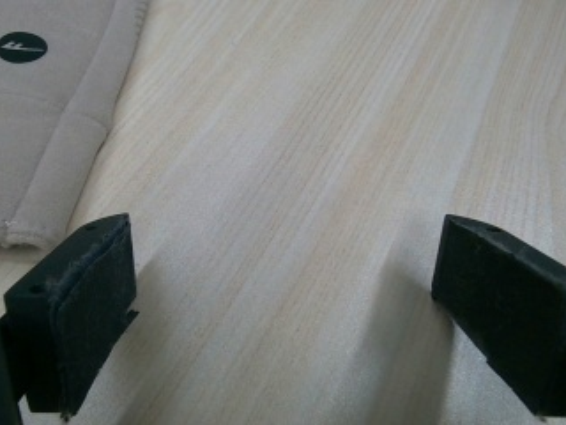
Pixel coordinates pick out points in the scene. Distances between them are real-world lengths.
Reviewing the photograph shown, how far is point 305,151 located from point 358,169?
1.8cm

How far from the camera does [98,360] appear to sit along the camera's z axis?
7.0cm

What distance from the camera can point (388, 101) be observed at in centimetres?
14.2

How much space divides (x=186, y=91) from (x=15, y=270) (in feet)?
0.27

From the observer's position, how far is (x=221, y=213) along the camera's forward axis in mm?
115

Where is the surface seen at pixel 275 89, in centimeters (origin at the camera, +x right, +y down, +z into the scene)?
(-0.3, -4.5, 14.1)

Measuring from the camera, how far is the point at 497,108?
0.14m

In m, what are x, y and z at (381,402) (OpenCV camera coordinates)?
(0.024, 0.046, 0.095)

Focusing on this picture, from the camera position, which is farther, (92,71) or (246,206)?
(92,71)

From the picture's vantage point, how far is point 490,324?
7.9cm

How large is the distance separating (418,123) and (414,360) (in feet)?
0.26

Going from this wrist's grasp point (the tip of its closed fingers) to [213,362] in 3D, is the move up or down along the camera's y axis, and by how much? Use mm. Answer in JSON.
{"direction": "down", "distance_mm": 30}

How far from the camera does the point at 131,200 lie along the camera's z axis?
115mm

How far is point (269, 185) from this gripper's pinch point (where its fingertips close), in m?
0.02

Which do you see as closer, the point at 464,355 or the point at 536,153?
the point at 464,355

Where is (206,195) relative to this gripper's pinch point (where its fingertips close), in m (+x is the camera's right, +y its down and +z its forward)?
(-0.024, -0.013, 0.004)

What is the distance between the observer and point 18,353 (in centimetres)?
5.7

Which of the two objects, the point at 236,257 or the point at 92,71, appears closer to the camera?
the point at 236,257

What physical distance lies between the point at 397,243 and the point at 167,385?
7.4 centimetres

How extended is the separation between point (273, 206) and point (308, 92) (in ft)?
0.16

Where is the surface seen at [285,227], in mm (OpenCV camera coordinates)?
(1, 4, 115)

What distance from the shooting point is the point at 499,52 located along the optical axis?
0.522 feet

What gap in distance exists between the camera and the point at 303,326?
0.334 feet

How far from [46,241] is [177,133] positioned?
0.05m

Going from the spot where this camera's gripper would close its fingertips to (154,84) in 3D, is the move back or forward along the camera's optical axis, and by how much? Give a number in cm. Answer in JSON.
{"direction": "forward", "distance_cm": 2.4}
